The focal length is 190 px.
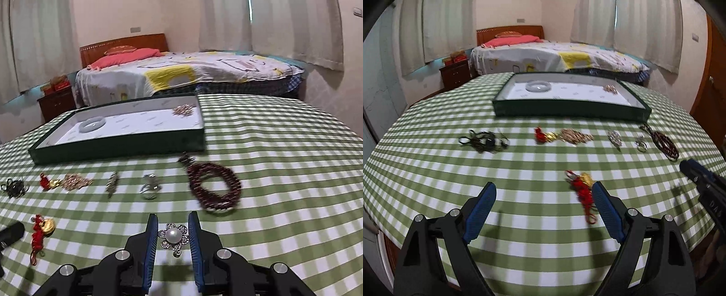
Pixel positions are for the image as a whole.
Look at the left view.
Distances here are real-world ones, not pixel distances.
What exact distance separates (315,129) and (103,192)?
40.7 centimetres

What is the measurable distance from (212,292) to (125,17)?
10.209ft

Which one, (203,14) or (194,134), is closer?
(194,134)

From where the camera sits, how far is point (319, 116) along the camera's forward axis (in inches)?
15.26

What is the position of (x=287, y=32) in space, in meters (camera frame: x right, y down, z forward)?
(0.906, -1.019, 1.179)

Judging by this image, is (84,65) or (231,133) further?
(84,65)

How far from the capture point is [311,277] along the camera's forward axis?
9.4 cm

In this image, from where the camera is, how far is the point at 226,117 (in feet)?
1.235

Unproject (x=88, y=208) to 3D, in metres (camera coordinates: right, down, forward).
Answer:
(-0.105, 0.066, 0.183)

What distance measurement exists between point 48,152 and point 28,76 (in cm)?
234.7

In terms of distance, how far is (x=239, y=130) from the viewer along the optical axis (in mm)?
318

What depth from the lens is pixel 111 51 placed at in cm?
208.1

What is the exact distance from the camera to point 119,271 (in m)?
0.062

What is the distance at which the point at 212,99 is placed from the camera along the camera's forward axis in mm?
554

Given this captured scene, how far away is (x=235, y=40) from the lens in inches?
65.22

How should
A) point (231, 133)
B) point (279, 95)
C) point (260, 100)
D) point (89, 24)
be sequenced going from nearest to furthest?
point (231, 133), point (260, 100), point (279, 95), point (89, 24)

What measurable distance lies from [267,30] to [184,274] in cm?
190.2
